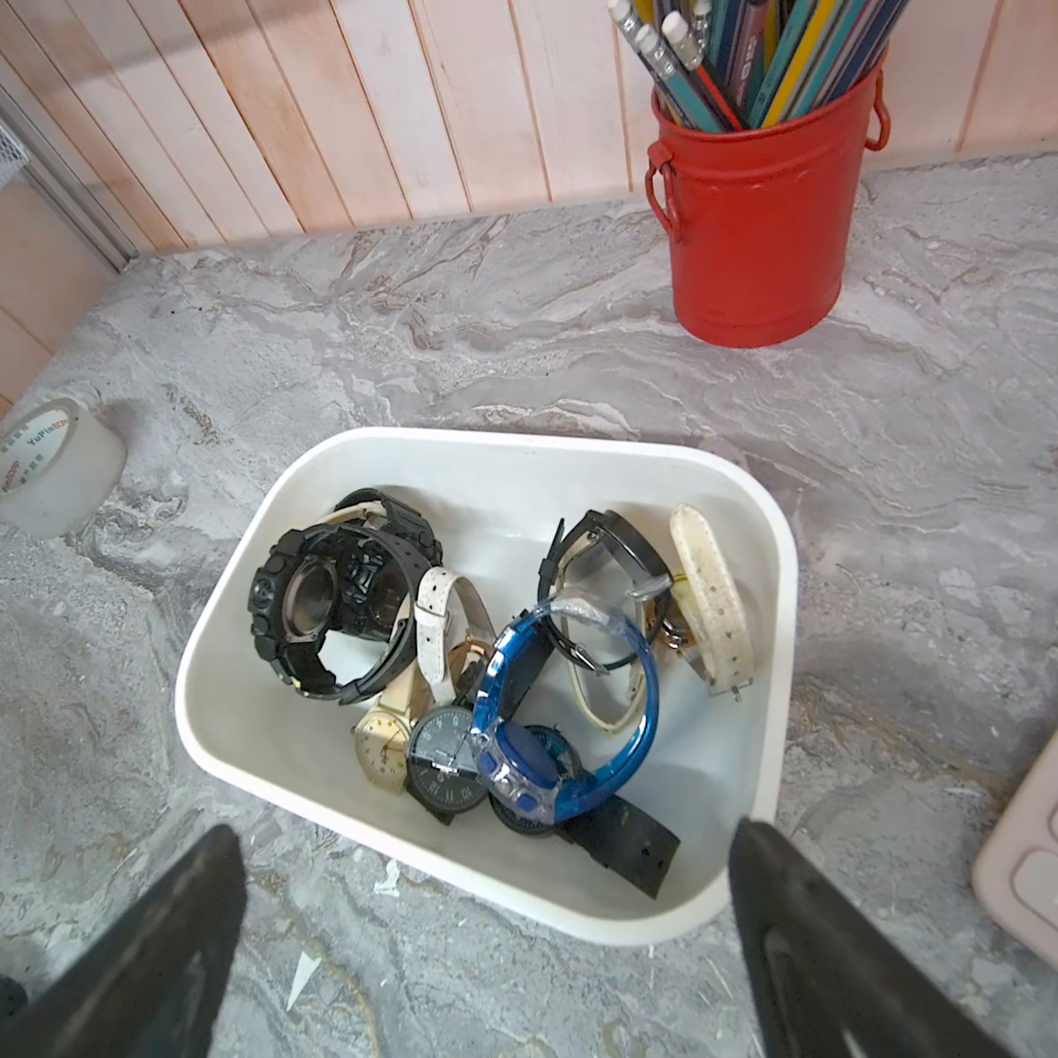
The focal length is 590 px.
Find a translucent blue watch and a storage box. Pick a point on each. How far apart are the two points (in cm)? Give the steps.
Translucent blue watch: at (542, 795), depth ≈ 22.0 cm
Storage box: at (495, 487), depth ≈ 30.0 cm
Gap across the image ≈ 11.3 cm
Depth gap = 30.0 − 22.0 = 8.0 cm
Straight-line distance = √(gap across the image² + depth gap²) = √(11.3² + 8.0²) = 13.8 cm
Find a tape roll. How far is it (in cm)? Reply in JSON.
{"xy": [48, 475], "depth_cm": 44.3}
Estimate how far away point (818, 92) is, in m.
0.235
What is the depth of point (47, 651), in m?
0.414
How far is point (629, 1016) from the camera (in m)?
0.210
